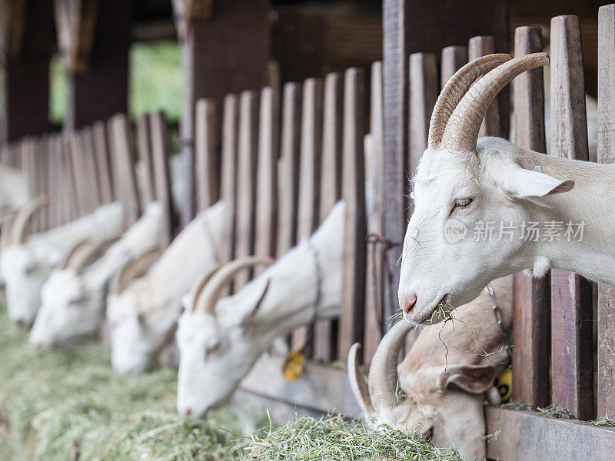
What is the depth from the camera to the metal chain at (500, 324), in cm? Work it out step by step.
Edges: (491, 283), (509, 365)
Actual span parallel to the image plane: about 34.2 cm
Span in pixels = sqrt((509 - 491)^2 + (365 - 283)^2) = 84 px
Focal length: about 740 px
Distance = focal length * actual span / span in pixels = 740 * 34.2 / 84 = 301.3 cm
